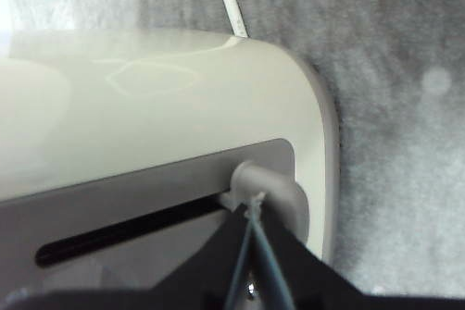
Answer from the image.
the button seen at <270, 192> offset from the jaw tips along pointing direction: 1.3 cm
